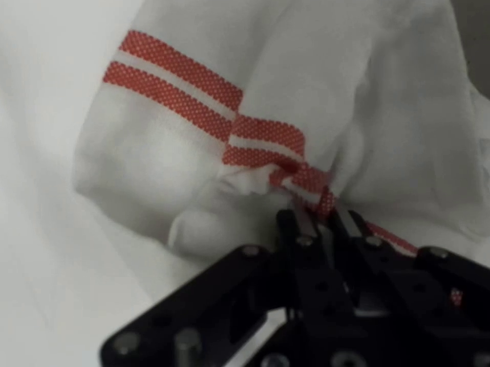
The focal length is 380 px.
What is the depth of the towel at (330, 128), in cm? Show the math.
Actual size ≈ 16.1 cm
Edge pixels: (82, 128), (478, 128)
Size in the image = 478 - 82 = 396 px
Distance = focal length · actual size / size in the image = 380 · 16.1 / 396 = 15.4 cm
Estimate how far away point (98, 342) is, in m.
0.208
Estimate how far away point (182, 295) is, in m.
0.099
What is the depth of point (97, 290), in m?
0.196
